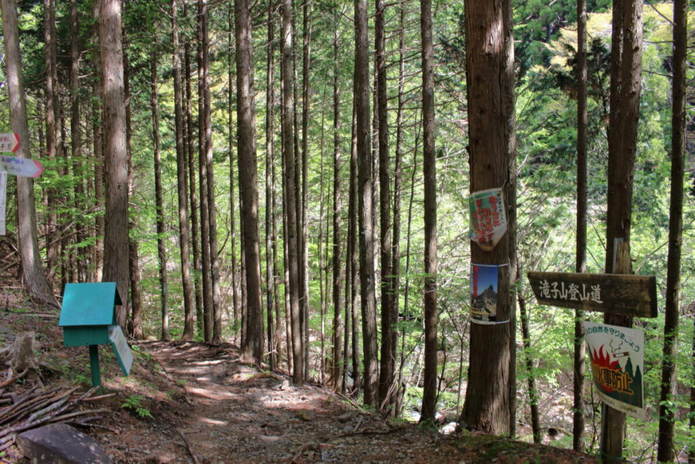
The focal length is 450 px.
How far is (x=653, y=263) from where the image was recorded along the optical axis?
14.5m

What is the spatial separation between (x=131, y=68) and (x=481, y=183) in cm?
1476

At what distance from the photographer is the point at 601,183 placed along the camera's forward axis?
13.0 m

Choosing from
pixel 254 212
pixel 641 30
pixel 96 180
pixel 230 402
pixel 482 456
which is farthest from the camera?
pixel 96 180

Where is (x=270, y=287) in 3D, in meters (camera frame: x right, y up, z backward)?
(-2.32, -1.65, -13.63)

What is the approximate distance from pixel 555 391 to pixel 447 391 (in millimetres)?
4403

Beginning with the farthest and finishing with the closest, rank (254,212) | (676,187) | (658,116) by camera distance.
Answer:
(658,116) > (254,212) > (676,187)

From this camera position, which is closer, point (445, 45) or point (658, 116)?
point (445, 45)

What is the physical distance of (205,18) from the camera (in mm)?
12602

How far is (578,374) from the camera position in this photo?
9.03 m

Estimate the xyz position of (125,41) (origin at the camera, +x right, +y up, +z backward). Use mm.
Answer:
(-6316, 5419, -12875)

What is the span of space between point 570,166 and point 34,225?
42.7 ft

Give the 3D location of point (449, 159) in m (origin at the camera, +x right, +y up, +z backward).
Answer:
(3.36, 2.36, -14.89)

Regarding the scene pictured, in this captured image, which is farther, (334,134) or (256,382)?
(334,134)

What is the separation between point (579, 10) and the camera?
29.0 feet

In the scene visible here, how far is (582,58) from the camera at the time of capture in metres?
9.05

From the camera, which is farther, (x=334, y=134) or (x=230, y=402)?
(x=334, y=134)

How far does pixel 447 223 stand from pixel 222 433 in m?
13.2

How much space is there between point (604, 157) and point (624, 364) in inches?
429

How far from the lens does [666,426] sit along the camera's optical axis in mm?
7176

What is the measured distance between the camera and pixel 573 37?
14867 mm

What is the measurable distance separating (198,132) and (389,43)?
8022mm

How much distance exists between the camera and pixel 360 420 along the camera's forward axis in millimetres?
6828
